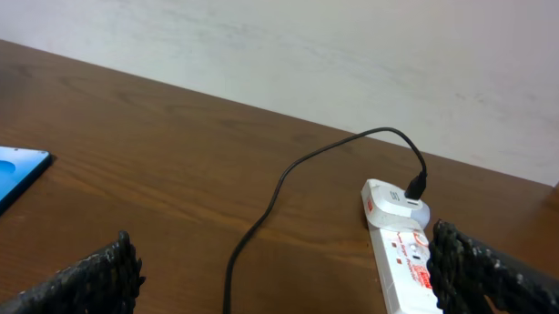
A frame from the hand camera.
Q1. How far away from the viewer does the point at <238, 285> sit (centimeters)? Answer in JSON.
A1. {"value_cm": 27.0}

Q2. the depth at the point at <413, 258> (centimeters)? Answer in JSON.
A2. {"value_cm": 31.5}

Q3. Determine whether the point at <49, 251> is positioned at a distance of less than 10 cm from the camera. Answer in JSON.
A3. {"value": false}

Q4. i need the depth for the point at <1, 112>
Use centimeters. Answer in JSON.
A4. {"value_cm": 40.8}

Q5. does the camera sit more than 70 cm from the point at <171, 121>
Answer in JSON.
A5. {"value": false}

